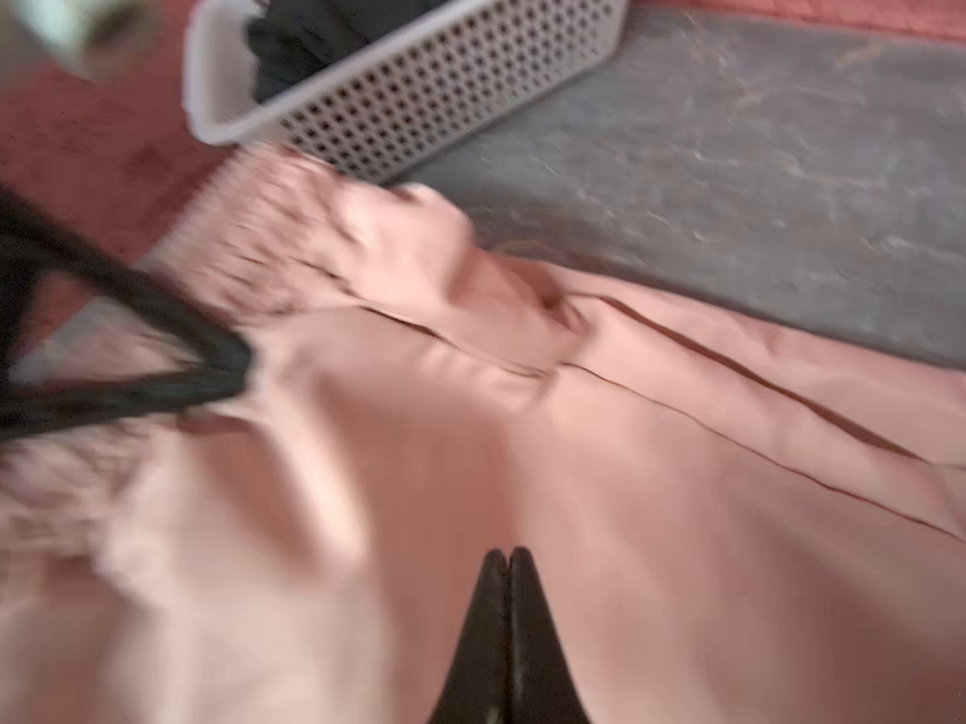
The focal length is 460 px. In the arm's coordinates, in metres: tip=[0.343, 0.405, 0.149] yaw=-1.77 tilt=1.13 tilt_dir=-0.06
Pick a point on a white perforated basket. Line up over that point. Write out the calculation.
White perforated basket: pixel (456, 63)
Where the gripper would land: (583, 634)
Error right in the image ≈ -0.038 m
Error up in the image ≈ 0.304 m
Image right, in the arm's axes = (cos(yaw), sin(yaw)) = (cos(-1.77), sin(-1.77)) = (-0.198, -0.980)
Image up, in the arm's axes = (-sin(yaw), cos(yaw)) = (0.980, -0.198)
Move = error right * image right + error up * image up = -0.038 * (-0.198, -0.980) + 0.304 * (0.980, -0.198) = (0.305, -0.023) m
New position = tip + move = (0.343, 0.405) + (0.305, -0.023) = (0.648, 0.382) m
Distance to move = sqrt(0.305^2 + (-0.023)^2) = 0.306 m
Lined up already (within 0.02 m)? 0.306 >= 0.02, so no
